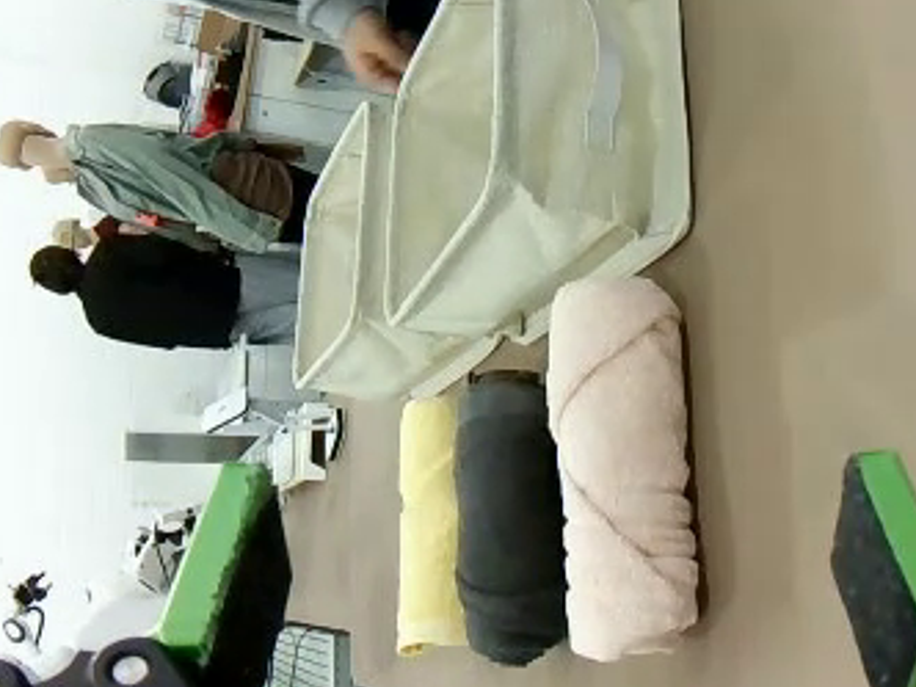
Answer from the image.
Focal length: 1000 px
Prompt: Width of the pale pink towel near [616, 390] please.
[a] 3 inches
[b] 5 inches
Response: a

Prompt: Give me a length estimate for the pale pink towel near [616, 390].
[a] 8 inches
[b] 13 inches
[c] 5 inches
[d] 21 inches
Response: a

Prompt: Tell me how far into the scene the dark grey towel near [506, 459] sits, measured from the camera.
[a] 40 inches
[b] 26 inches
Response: b

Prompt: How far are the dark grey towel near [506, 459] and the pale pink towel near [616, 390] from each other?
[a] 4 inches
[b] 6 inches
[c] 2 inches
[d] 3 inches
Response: b

